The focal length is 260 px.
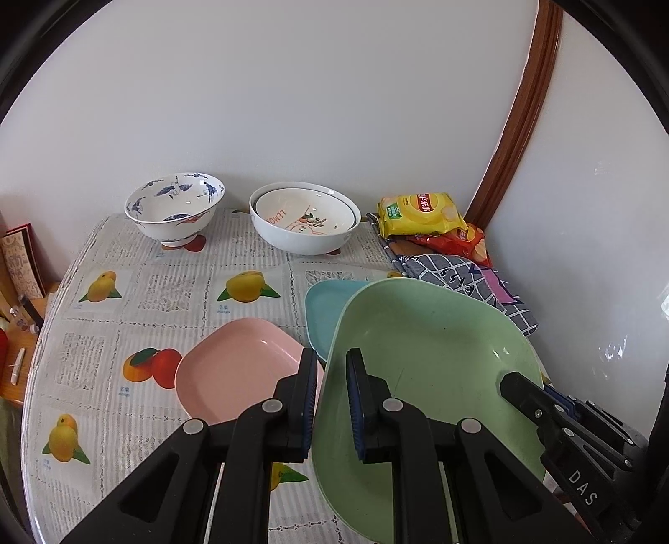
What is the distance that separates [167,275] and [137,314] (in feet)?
0.27

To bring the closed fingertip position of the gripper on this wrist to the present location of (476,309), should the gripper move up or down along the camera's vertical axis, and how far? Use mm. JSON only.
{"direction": "up", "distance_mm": 22}

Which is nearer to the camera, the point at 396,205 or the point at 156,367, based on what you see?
the point at 156,367

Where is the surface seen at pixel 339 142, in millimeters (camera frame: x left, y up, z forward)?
(-18, 306, 468)

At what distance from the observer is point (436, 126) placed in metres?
0.47

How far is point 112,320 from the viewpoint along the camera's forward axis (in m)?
0.26

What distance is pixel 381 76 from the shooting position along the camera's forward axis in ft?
1.22

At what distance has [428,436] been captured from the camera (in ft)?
0.20

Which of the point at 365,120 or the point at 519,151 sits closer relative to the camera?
the point at 365,120

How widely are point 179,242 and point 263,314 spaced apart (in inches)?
8.14

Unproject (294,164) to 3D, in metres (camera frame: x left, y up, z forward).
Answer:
(0.073, 0.259, 0.478)

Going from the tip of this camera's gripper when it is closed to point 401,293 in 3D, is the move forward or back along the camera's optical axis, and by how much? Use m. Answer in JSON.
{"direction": "forward", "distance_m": 0.022}

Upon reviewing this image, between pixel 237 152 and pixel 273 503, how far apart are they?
548 mm

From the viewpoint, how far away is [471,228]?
52.3 centimetres

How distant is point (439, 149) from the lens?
20.38 inches

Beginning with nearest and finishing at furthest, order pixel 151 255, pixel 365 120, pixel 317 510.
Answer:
1. pixel 317 510
2. pixel 151 255
3. pixel 365 120

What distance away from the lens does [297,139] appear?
443 mm

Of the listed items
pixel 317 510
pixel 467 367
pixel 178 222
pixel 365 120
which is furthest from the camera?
pixel 365 120

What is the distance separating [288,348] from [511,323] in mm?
225

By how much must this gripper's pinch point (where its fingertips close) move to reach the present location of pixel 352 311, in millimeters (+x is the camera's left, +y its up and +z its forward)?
(-12, 24, 6)

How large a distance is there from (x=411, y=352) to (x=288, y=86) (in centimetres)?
48.1

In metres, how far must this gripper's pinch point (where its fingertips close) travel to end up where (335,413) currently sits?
0.03

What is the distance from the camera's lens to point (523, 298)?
54.9 centimetres

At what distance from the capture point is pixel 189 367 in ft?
0.77

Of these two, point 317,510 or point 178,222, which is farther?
point 178,222

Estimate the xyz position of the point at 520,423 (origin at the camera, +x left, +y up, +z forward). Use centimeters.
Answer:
(-11.9, -8.2, 11.2)

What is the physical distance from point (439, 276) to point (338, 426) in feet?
1.23
